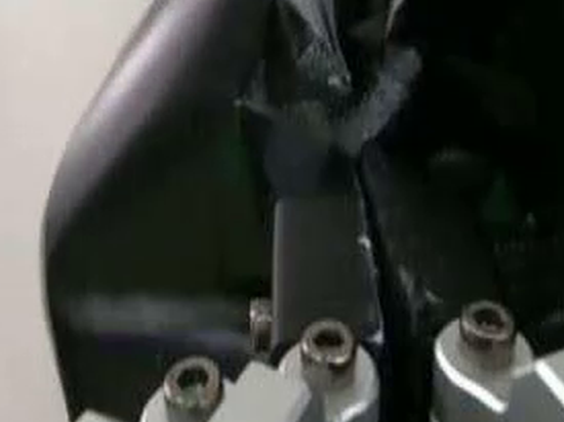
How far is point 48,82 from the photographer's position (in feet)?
1.203

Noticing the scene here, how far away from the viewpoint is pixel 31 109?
38.0cm

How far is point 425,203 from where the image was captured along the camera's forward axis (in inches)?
4.70

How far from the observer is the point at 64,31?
35.0cm

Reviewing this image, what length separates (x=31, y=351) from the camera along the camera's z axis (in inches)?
17.18

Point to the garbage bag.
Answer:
(327, 87)

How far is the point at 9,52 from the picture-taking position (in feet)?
1.248

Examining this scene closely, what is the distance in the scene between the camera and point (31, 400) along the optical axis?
1.476ft
